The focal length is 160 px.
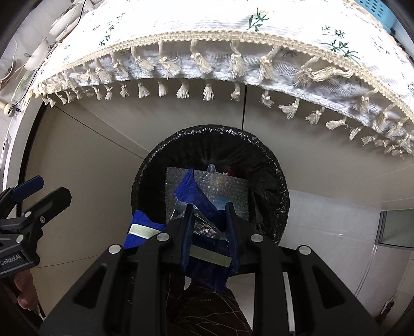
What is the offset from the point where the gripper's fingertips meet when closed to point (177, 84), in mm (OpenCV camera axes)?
(-41, -136, 38)

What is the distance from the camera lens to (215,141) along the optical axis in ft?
1.04

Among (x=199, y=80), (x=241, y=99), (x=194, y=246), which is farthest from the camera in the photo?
(x=241, y=99)

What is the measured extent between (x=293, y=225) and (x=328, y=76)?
87.9cm

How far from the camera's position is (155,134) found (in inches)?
17.90

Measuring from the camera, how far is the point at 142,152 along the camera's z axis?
0.69 metres

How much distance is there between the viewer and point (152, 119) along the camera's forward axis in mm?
341

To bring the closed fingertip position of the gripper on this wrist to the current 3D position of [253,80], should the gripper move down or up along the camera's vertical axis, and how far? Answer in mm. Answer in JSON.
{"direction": "up", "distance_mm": 114}

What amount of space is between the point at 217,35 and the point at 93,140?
49.1 cm

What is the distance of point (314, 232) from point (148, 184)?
36.41 inches

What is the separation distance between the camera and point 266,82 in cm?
11.9

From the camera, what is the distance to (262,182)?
31.5cm

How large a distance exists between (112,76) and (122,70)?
0.03 metres

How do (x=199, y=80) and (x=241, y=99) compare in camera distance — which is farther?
(x=241, y=99)

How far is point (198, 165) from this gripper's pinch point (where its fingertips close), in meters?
0.29

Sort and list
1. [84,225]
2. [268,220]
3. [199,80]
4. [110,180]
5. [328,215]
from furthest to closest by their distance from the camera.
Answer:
[328,215] > [110,180] > [84,225] > [268,220] > [199,80]

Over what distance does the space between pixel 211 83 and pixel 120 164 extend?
1.818 ft

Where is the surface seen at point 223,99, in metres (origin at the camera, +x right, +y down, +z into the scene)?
(0.018, -0.096, 0.208)

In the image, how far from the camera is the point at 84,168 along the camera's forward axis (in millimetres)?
384

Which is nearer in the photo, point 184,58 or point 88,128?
point 184,58

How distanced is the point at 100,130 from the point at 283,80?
20.51 inches

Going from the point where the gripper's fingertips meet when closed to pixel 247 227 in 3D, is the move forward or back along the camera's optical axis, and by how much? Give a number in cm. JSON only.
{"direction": "back", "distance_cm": 4.1}

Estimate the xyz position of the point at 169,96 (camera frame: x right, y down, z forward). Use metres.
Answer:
(-0.065, -0.114, 0.228)

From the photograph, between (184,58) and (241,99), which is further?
(241,99)

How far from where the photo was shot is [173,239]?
77mm

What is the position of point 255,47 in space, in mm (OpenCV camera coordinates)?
(32, -87, 87)

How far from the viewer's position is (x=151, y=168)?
297mm
